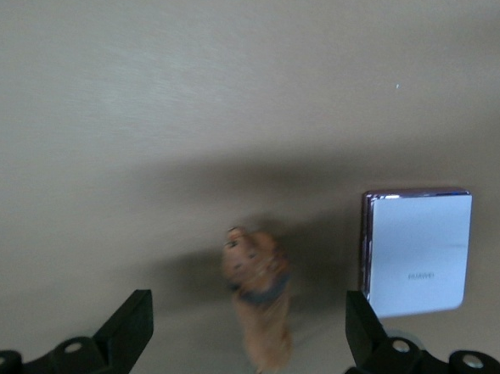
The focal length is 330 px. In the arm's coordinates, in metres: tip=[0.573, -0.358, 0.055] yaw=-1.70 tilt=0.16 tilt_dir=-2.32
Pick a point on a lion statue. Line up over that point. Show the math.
Lion statue: at (258, 302)
Spot straight below the gripper: (248, 283)
Error right in the picture ≈ 0.006 m
Error up in the picture ≈ -0.012 m
Picture right, in the arm's axes = (cos(yaw), sin(yaw)) = (cos(-1.70), sin(-1.70)) = (-0.129, -0.992)
Picture up, in the arm's axes = (-sin(yaw), cos(yaw)) = (0.992, -0.129)
Move = error right × picture right + error up × picture up = 0.006 × (-0.129, -0.992) + (-0.012) × (0.992, -0.129) = (-0.013, -0.004) m
Goal = tip + move = (0.573, -0.358) + (-0.013, -0.004) = (0.560, -0.362) m
Distance to move = √((-0.013)² + (-0.004)²) = 0.014 m
Already lined up (within 0.02 m)? 0.014 < 0.02, so yes
